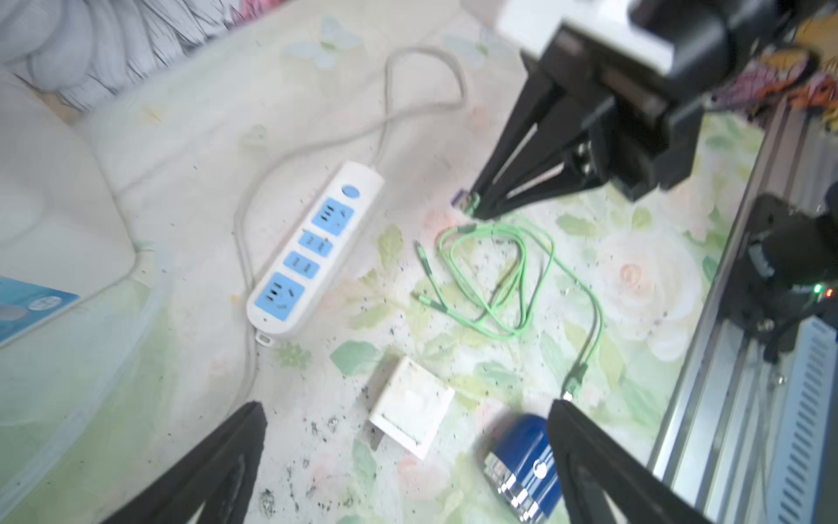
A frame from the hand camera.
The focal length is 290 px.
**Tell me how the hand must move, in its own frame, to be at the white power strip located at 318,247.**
Left by 9.1 centimeters, down by 3.9 centimeters, forward by 20.1 centimeters.

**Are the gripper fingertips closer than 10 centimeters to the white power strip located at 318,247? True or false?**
False.

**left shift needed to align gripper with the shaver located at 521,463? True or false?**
False.

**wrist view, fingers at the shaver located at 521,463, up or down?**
Down.

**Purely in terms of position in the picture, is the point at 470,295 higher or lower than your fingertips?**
Higher.

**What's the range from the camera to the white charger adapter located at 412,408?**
24.3 centimeters.

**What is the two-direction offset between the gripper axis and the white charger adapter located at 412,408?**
Right by 0.2 centimeters, down by 12.9 centimeters.

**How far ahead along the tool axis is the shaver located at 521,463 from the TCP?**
7.4 centimeters.

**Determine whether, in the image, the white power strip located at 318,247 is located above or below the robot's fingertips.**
Above.

